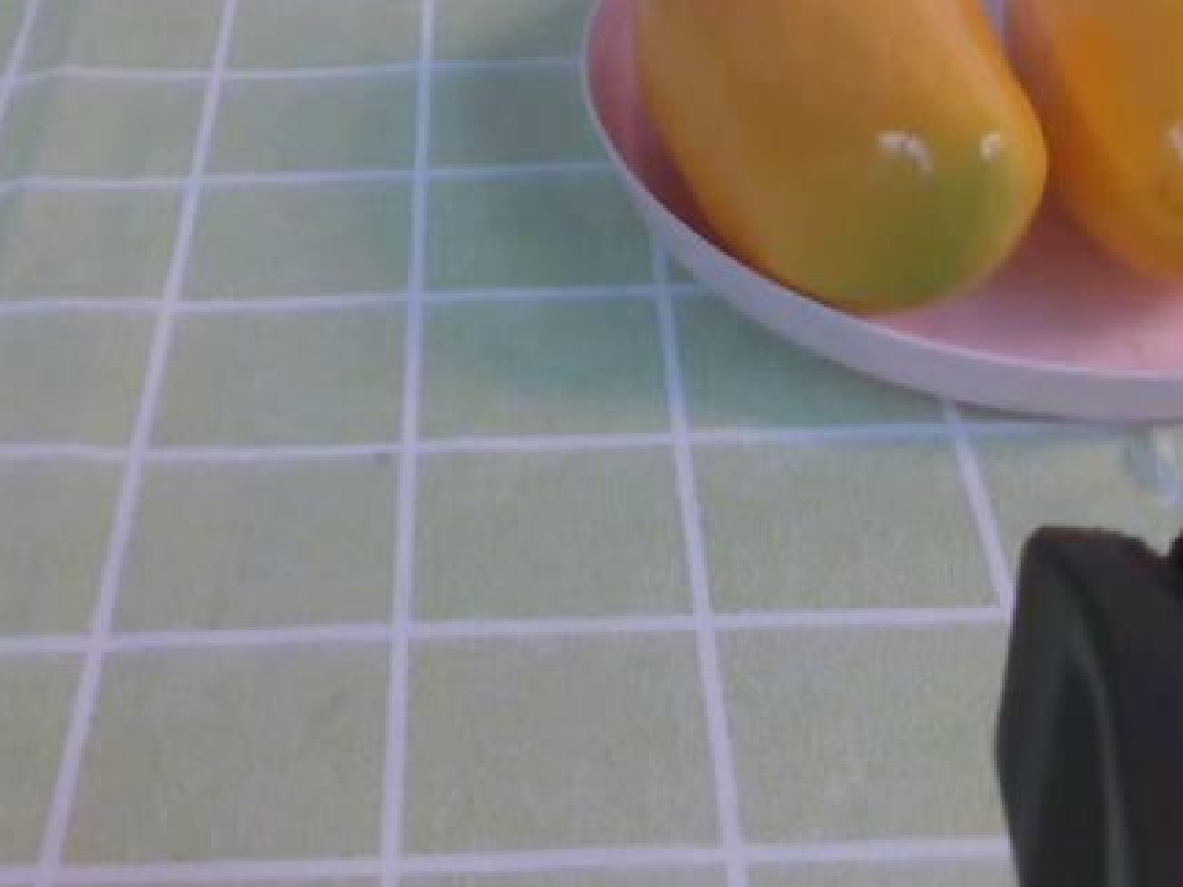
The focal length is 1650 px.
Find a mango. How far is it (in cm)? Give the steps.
Location: (831, 94)
Endpoints: (674, 158), (983, 4)
Span in pixels = √((983 − 674)² + (158 − 4)²) = 345 px
Real span ≈ 6.0 cm
Depth = focal length × real span ÷ span in pixels = 1650 × 6.0 ÷ 345 = 28.7 cm
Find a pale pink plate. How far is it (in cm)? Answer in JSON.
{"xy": [1061, 335], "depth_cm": 30.2}
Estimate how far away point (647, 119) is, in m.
0.340
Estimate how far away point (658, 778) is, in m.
0.240
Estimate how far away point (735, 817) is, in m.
0.235
